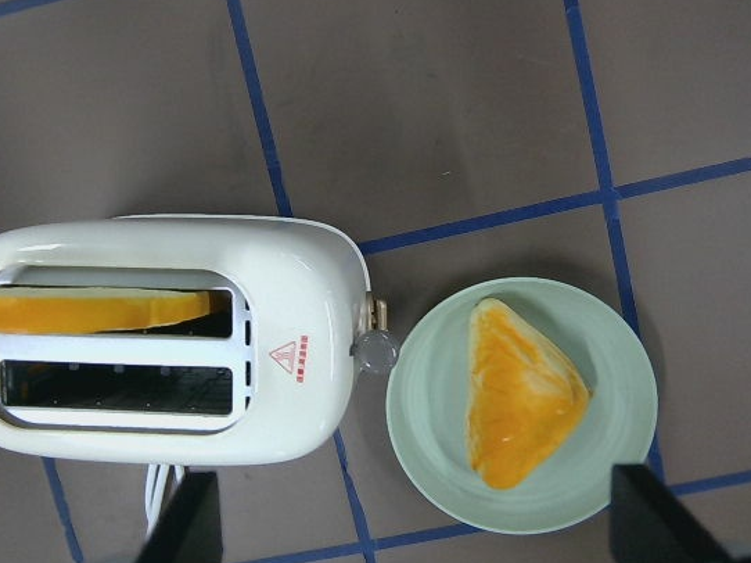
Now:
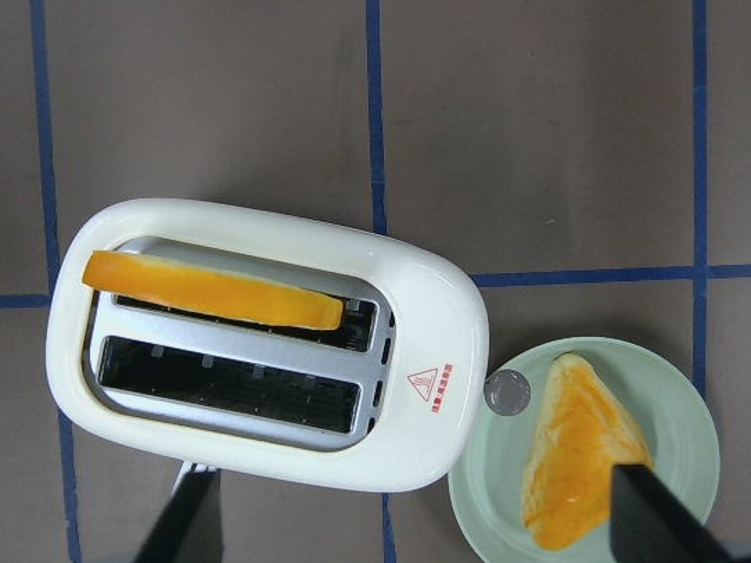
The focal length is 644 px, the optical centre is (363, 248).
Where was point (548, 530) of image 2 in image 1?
[493, 471]
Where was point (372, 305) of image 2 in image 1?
[229, 292]
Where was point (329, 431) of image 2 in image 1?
[212, 415]
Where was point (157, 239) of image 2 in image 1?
[23, 267]
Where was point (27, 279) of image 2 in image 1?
out of view
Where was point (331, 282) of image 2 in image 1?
[186, 277]
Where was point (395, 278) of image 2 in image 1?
[241, 263]
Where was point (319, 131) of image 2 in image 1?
[208, 128]
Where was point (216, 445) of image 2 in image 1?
[115, 444]
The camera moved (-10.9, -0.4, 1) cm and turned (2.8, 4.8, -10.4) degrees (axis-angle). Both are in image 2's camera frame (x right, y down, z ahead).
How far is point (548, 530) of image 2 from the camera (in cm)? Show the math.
Same point in image 1: (493, 471)
Lens distortion: small
With the camera's turn undone = (493, 471) rotated by (-2.8, -4.8, 10.4) degrees = (395, 519)
Disparity in x = 395 − 548 = -153 px
Pixels from centre = 395 − 363 = 32 px
Depth = (focal length × move right − pixels from centre × move ahead) ÷ disparity = (644 × (-10.9) − 32 × 1) ÷ (-153) = (-7019.6 − 32) ÷ (-153) = -7051.6 ÷ (-153) = 46.1 cm
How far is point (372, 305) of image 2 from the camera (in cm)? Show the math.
Same point in image 1: (229, 292)
Lens distortion: small
With the camera's turn undone = (229, 292) rotated by (-2.8, -4.8, 10.4) degrees = (162, 294)
Disparity in x = 162 − 372 = -210 px
Pixels from centre = 162 − 363 = -201 px
Depth = (focal length × move right − pixels from centre × move ahead) ÷ disparity = (644 × (-10.9) − (-201) × 1) ÷ (-210) = (-7019.6 − (-201)) ÷ (-210) = -6818.6 ÷ (-210) = 32.5 cm
